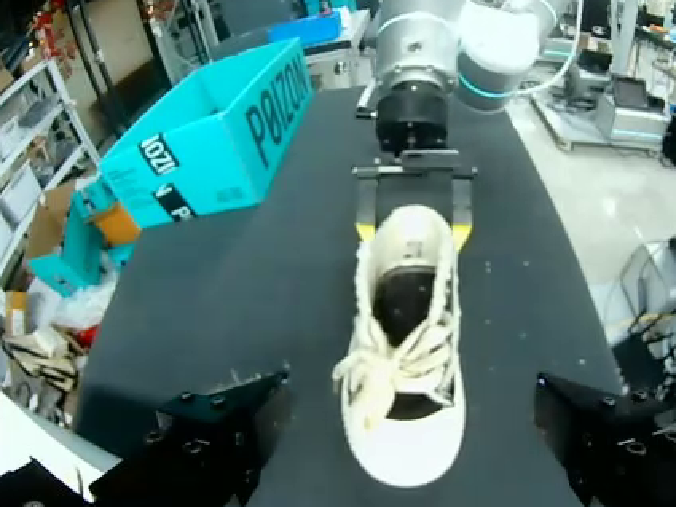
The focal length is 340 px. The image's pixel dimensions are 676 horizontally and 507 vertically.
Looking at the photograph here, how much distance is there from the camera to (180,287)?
41.9 cm

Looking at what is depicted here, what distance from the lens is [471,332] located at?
294 millimetres

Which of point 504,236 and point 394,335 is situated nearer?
point 394,335

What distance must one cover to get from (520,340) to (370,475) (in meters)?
0.184

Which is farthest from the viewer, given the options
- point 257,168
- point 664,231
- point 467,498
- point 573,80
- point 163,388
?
point 573,80

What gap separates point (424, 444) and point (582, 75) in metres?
2.402

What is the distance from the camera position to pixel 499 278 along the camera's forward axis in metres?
0.323

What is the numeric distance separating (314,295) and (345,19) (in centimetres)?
172.3

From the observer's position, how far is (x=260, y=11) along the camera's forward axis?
4.578 feet

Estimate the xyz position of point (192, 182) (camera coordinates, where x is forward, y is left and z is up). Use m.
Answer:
(0.463, 0.221, 0.104)

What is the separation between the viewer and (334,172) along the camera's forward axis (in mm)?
503

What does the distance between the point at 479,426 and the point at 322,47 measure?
146.3cm

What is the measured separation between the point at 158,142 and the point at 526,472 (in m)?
0.561

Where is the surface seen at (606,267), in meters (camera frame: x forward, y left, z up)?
(1.036, -1.062, -0.049)

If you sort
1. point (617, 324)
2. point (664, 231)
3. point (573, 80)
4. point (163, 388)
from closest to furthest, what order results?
1. point (163, 388)
2. point (617, 324)
3. point (664, 231)
4. point (573, 80)

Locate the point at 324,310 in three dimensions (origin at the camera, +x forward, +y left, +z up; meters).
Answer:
(0.348, 0.015, -0.058)

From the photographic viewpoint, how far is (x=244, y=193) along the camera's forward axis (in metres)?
0.478

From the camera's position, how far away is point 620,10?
109.6cm

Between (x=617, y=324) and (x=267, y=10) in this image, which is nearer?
(x=617, y=324)

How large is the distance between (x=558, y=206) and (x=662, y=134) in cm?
109.6

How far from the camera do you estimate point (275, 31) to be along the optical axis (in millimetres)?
1290

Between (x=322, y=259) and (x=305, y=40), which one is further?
(x=305, y=40)

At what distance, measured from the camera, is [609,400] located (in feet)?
0.197
